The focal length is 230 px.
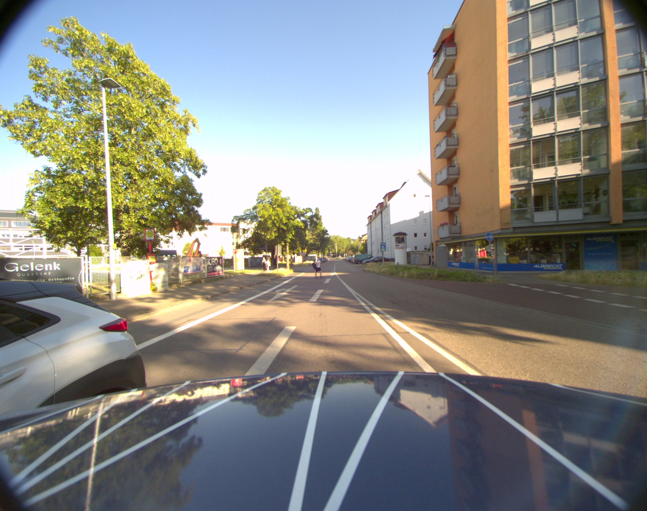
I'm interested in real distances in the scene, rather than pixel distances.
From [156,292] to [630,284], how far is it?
848 inches

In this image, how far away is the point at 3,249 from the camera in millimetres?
61762

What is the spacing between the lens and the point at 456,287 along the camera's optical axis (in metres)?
11.8

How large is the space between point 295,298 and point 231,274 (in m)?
15.5

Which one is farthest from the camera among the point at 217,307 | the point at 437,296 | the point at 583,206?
the point at 583,206

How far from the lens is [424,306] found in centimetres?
765

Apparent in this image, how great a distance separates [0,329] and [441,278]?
1562 centimetres

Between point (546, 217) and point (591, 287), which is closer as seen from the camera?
point (591, 287)

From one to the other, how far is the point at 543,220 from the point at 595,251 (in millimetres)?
3971

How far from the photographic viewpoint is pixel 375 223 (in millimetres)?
66725

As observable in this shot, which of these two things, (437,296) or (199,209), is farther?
(199,209)

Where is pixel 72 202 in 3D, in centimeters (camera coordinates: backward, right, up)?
(-1048, -1165, 254)

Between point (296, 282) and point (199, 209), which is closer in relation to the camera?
point (199, 209)

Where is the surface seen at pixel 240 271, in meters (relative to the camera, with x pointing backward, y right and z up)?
(-25.16, -9.40, -1.49)

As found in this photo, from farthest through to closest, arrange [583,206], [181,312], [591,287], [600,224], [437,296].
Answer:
[583,206]
[600,224]
[591,287]
[437,296]
[181,312]

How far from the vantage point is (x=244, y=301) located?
31.8 feet

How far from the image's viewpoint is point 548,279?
1274 cm

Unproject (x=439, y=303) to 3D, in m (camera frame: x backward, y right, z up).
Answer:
(-8.14, 4.13, -1.64)

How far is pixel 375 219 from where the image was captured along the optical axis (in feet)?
214

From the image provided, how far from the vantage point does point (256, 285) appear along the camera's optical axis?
15.2 metres

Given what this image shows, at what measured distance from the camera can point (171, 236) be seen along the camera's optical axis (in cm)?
1572

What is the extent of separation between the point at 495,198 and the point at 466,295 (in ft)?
36.1

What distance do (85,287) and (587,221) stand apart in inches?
999
